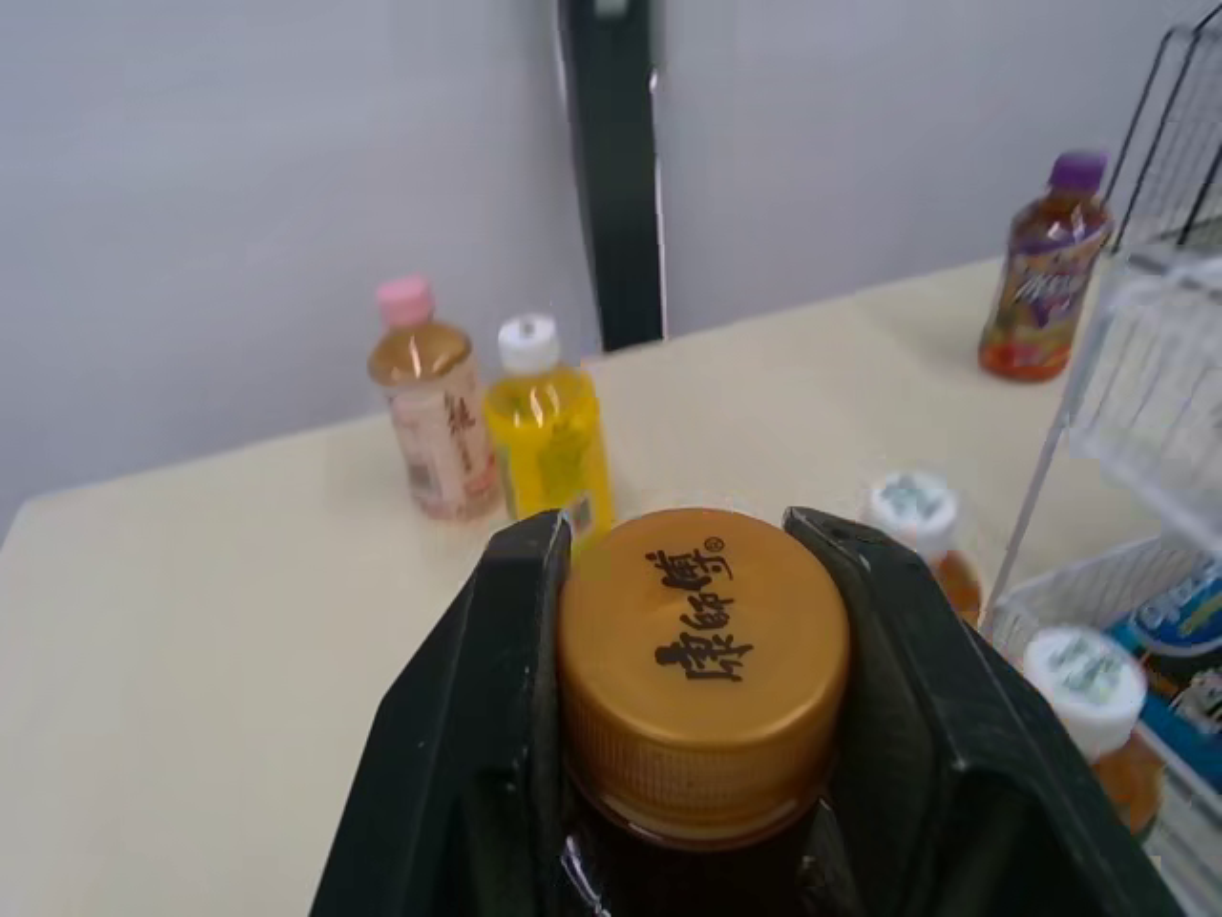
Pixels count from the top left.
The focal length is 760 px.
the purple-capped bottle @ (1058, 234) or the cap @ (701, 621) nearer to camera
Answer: Going with the cap.
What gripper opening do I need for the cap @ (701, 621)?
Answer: 1.0 in or so.
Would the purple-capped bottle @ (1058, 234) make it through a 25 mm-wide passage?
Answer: Nope
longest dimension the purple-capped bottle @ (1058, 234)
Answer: Maybe 6.1 in.
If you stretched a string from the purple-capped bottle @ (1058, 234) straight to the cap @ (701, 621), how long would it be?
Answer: It's about 20.5 in.
